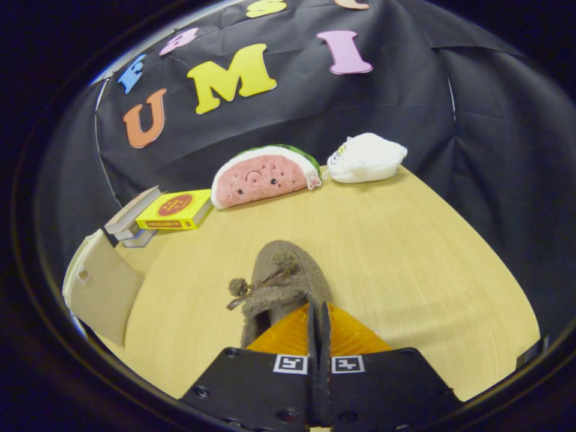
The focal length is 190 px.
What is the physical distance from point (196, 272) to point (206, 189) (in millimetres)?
369

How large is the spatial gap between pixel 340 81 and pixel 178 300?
868 millimetres

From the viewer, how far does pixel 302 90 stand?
0.57m

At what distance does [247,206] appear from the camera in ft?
1.76

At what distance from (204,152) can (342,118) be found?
0.59m

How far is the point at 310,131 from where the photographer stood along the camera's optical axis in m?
0.67

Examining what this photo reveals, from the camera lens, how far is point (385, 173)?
1.331ft

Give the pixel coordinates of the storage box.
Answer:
[102, 288]

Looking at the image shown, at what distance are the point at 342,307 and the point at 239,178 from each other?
410 mm

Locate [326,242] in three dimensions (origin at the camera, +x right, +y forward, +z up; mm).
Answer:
(62, 308, -50)

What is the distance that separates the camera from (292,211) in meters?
0.43

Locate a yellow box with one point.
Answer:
[176,210]

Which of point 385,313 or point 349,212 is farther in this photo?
point 349,212

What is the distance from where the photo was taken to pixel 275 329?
0.10 meters

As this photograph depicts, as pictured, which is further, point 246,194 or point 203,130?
point 203,130

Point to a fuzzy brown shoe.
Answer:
[282, 282]

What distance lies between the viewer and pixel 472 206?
0.53 metres

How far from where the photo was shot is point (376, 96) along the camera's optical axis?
0.54 m

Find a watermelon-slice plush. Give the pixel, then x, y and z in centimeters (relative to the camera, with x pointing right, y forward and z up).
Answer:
(264, 177), at (-6.1, 47.0, 10.9)

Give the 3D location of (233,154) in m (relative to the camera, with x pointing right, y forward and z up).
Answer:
(-0.235, 0.745, 0.288)

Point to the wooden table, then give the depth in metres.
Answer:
(416, 270), 0.199 metres

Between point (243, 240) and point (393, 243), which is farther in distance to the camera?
point (243, 240)

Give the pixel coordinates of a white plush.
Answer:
(366, 159)
